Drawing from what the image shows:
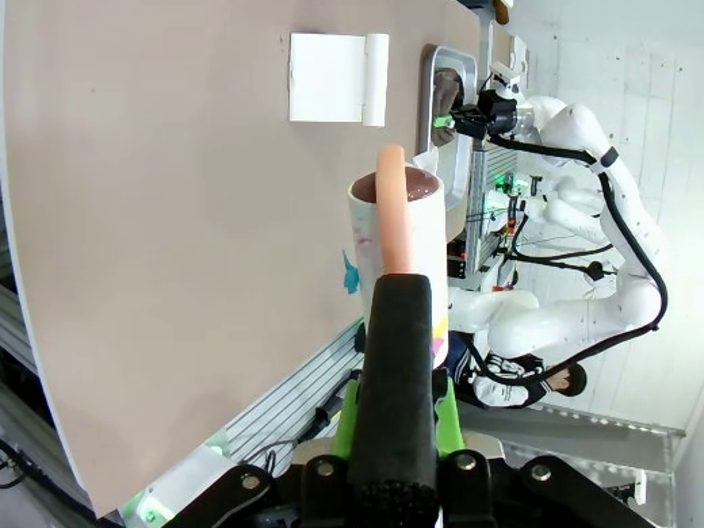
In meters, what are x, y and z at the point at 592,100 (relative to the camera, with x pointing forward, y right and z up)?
(3.272, 1.814, 1.224)

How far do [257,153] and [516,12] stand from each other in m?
3.606

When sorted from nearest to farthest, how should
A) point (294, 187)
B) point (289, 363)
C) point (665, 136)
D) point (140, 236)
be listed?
point (140, 236)
point (294, 187)
point (289, 363)
point (665, 136)

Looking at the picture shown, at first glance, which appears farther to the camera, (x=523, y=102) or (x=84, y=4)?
(x=523, y=102)

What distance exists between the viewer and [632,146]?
3.228m

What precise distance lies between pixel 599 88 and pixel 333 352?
3.227 m

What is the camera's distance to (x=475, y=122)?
0.934 m

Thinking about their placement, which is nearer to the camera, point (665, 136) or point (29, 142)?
point (29, 142)

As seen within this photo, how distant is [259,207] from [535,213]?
6.772ft

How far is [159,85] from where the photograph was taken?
375mm

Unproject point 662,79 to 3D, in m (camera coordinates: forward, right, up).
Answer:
(2.952, 2.299, 1.354)

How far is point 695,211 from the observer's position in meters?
3.124

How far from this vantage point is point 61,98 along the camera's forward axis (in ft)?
0.970

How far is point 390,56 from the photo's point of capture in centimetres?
75.0

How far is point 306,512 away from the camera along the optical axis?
0.090 meters

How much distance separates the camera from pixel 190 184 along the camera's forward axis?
1.426 ft

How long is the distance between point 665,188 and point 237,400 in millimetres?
3718
